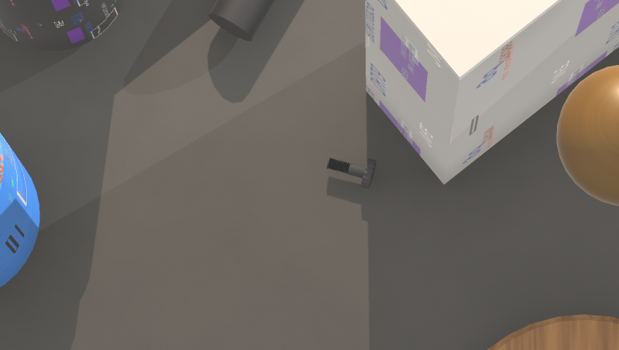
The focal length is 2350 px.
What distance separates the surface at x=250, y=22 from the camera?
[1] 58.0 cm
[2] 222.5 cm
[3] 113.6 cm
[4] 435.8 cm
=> [3] 113.6 cm
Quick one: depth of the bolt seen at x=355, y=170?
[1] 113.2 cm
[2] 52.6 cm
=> [1] 113.2 cm
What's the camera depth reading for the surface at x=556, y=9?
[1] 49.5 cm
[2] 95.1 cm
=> [2] 95.1 cm
